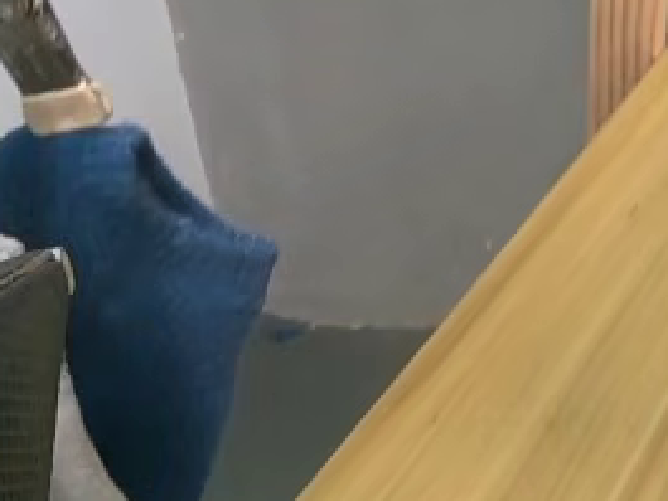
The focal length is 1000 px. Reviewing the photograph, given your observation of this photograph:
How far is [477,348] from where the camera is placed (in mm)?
410

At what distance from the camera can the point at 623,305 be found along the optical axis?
41.2cm

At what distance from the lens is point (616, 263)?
0.427 meters

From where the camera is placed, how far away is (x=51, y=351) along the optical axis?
0.103 metres

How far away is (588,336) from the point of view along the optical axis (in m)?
0.404

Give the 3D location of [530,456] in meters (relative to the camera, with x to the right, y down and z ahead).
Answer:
(0.071, 0.074, 0.368)

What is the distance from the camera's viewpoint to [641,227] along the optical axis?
1.444ft

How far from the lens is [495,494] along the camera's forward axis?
35.7 cm

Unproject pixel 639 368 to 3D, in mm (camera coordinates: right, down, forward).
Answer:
(117, 45, 391)

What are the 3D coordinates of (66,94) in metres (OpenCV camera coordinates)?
(-0.067, -0.039, 0.246)

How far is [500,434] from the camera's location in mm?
377

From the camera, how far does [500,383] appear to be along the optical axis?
0.395m
